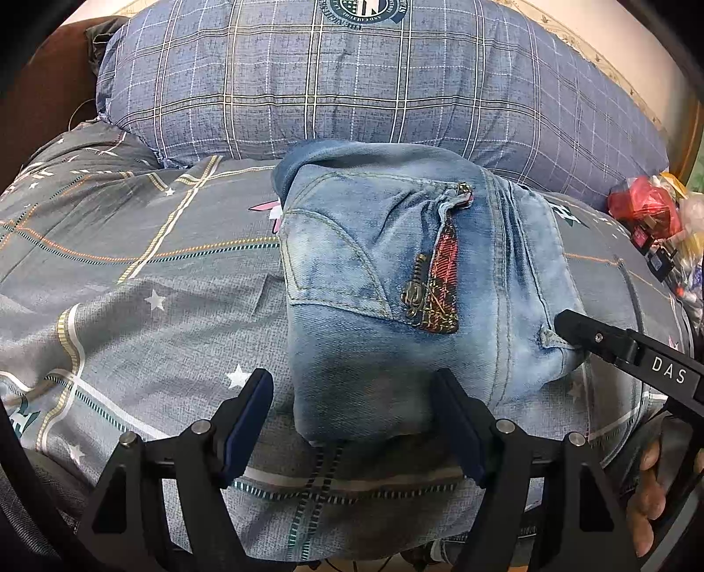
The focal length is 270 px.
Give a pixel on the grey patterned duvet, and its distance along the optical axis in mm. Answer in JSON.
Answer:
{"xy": [131, 286], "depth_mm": 144}

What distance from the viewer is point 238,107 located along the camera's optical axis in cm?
34.4

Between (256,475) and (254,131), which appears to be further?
(254,131)

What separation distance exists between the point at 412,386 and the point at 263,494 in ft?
0.331

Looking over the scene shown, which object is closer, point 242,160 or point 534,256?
point 534,256

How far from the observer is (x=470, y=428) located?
0.071 metres

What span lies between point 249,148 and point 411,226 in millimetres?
410

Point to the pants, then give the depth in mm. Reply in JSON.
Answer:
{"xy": [396, 281], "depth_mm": 124}

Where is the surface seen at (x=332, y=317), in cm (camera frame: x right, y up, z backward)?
(-0.8, -0.7, -11.6)

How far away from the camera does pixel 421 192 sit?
0.513 ft

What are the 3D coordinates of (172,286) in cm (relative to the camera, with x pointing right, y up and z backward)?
(-12.3, 1.0, -15.7)

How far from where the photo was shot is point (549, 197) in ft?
1.277

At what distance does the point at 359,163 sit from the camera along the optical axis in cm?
17.2

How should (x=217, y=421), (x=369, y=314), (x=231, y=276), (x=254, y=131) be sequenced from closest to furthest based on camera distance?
(x=217, y=421)
(x=369, y=314)
(x=231, y=276)
(x=254, y=131)

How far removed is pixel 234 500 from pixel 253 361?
88mm

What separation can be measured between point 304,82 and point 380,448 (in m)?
0.502

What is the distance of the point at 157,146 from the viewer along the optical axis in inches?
13.89

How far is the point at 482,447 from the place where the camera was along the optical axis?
0.206ft

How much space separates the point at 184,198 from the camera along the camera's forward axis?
0.299 m
